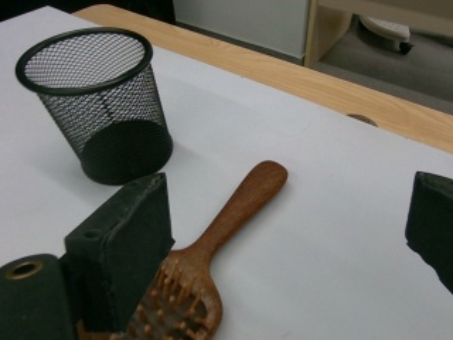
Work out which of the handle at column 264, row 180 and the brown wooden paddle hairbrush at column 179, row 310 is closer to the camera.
Should be the brown wooden paddle hairbrush.
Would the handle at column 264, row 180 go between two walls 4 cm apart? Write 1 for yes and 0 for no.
1
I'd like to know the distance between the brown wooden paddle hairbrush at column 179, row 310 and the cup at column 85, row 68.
I'd say 21.0 cm.
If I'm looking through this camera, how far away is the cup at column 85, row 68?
Looks like 25.7 cm.
